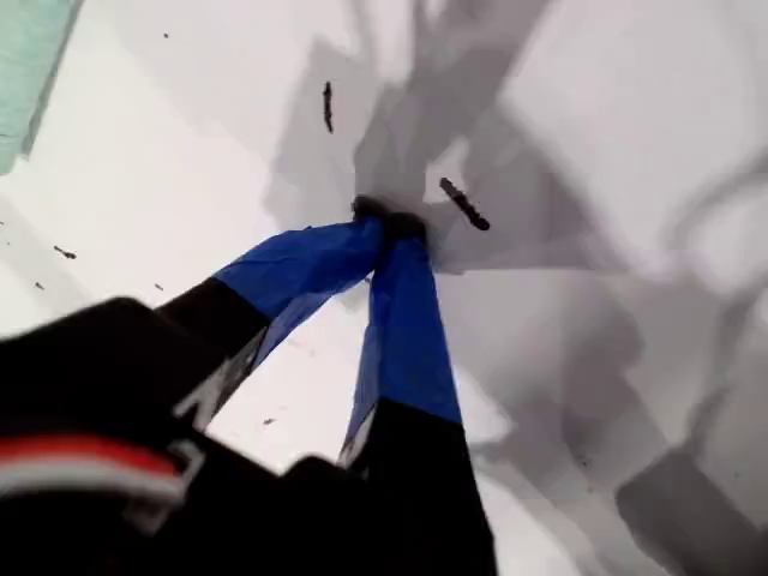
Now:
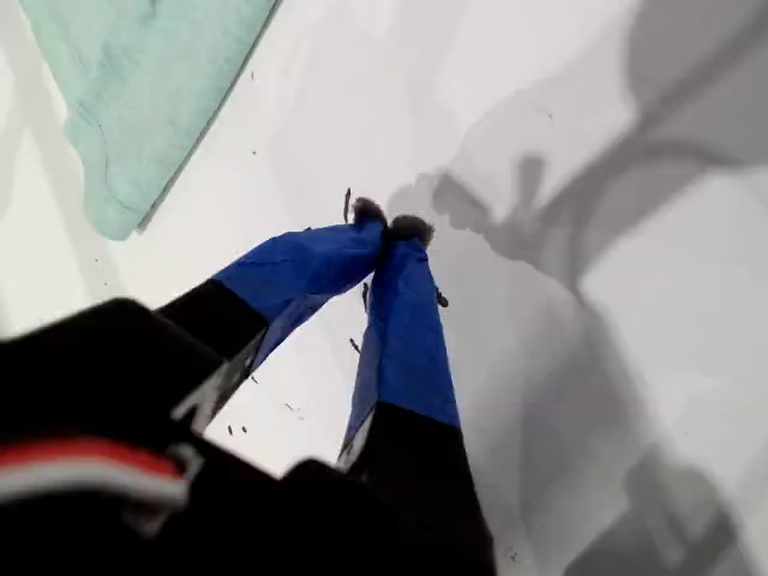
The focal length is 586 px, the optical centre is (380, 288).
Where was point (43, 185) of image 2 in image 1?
out of view
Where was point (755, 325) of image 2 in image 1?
out of view
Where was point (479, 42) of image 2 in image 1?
out of view
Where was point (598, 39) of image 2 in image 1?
out of view
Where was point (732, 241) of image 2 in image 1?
out of view
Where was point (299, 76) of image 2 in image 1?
out of view
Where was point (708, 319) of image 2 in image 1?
out of view
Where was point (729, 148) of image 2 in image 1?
out of view
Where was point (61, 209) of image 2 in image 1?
out of view
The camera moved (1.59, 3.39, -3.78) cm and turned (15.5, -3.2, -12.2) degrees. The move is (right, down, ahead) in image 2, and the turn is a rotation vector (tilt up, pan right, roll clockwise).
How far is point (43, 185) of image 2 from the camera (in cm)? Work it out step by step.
Same point in image 1: out of view, so can't triangulate
Depth ~ 35.3 cm
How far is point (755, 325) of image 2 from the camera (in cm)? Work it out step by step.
Same point in image 1: out of view, so can't triangulate
Depth ~ 12.4 cm
